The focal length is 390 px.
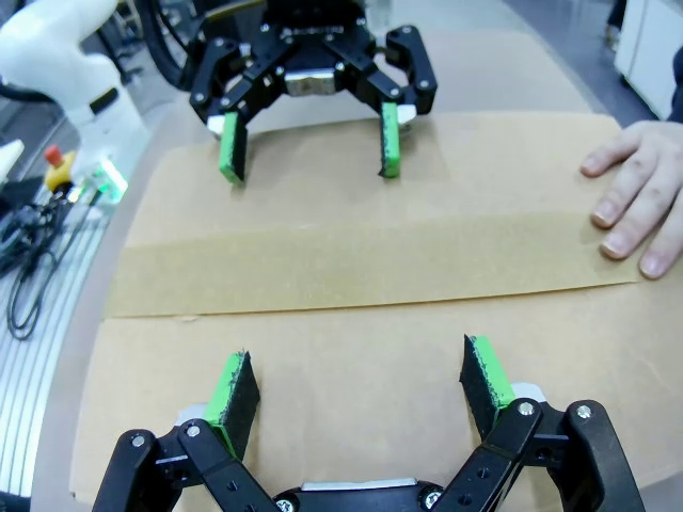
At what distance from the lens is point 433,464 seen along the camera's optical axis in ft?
0.398

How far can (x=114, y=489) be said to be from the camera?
0.225ft

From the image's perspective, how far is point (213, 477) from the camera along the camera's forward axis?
75 millimetres

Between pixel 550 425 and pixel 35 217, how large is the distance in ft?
2.459

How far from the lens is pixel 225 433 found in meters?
0.098

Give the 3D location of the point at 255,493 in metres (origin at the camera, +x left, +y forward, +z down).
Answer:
(0.020, 0.072, 0.050)

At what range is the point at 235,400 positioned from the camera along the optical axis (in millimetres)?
113

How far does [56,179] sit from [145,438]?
68.8cm

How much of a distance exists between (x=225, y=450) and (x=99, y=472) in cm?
11.5

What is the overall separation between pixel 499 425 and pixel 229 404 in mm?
76

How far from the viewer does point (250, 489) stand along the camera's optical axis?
0.237 feet

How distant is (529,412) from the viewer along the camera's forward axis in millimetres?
88

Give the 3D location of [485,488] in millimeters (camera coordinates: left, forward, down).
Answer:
(-29, 68, 47)

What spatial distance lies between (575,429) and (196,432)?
9.7 cm

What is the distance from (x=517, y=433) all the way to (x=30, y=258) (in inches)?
27.94

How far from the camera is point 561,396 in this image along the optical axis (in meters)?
0.129

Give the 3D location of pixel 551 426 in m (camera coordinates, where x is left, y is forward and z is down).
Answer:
(-0.054, 0.086, 0.043)

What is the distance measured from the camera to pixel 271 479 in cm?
13.1
